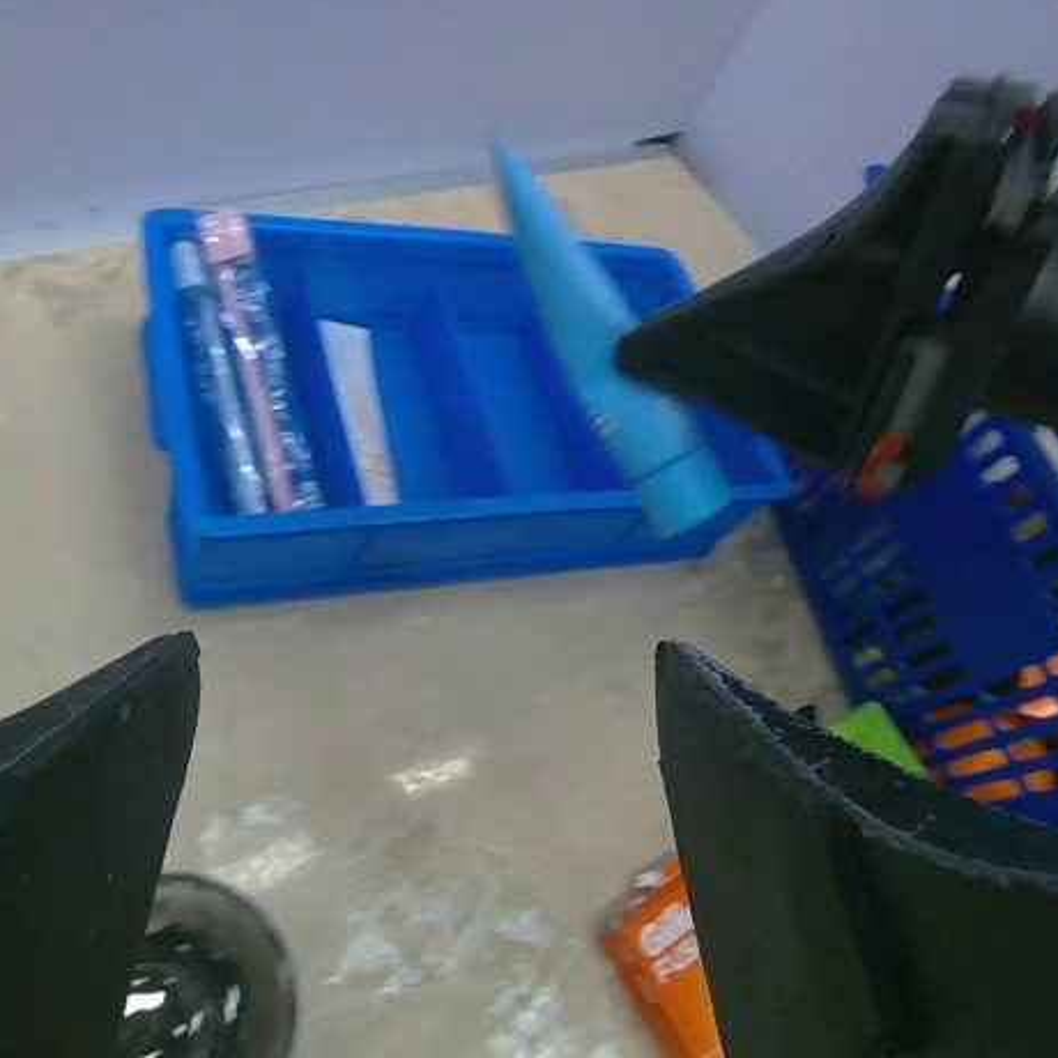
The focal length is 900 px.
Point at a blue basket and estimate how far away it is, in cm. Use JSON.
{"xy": [541, 477], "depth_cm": 56.9}
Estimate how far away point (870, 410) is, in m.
0.25
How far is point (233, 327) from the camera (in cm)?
46.6
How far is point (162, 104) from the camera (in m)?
0.54
